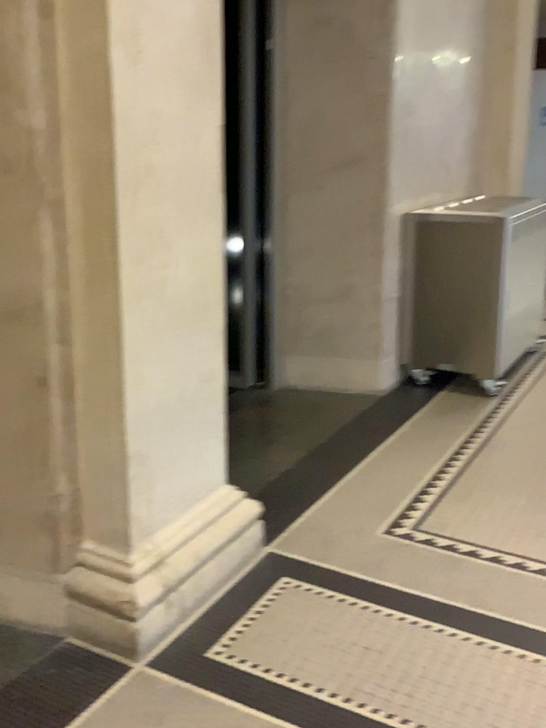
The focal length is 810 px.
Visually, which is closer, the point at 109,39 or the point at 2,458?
the point at 109,39

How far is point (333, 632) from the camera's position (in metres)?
2.50

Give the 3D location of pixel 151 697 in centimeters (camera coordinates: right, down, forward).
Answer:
(-32, 88, 220)

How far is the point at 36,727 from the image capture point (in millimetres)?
2098

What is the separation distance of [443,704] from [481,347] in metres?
2.66

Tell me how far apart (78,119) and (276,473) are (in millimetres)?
1949

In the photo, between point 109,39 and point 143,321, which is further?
point 143,321

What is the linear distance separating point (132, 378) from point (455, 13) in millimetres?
3581

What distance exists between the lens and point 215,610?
2.61 metres

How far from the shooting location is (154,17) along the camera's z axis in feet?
7.19

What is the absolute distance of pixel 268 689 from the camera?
2.24 meters

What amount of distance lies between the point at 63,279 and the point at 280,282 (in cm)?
243

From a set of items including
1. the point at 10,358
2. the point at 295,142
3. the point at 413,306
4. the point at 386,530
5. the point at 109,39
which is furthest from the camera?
the point at 413,306

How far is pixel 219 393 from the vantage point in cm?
281

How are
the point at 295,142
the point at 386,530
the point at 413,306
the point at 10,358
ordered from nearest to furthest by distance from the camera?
the point at 10,358 → the point at 386,530 → the point at 295,142 → the point at 413,306

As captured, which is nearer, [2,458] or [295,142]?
[2,458]

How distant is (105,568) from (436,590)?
3.54 ft

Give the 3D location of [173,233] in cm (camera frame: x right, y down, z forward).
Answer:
(-30, -39, 242)

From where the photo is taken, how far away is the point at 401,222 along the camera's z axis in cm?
457

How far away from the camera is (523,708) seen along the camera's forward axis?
2.19 metres

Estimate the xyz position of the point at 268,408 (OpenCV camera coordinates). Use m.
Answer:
(-0.02, 0.24, 4.43)

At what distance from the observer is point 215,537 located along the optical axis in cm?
279

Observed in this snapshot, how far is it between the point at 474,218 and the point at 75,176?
282 cm
